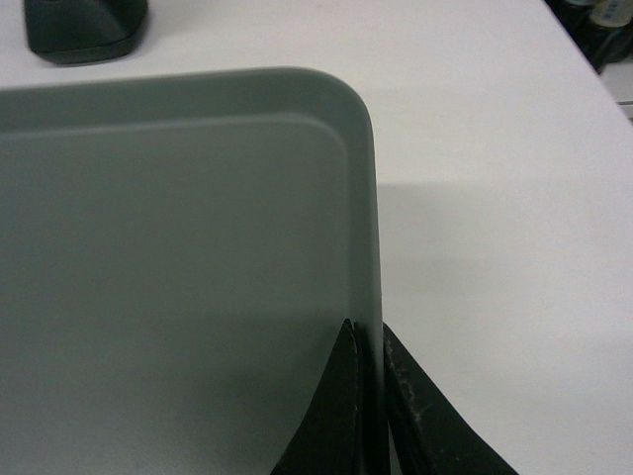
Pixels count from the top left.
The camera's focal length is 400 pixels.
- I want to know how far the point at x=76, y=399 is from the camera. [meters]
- 0.102 m.
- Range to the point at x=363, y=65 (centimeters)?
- 30.9 cm.
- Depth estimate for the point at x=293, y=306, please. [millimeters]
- 112 mm.
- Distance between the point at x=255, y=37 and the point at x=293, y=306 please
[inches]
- 12.3 in.
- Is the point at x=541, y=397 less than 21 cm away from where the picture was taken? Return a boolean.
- True
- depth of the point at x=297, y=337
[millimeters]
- 107 mm.
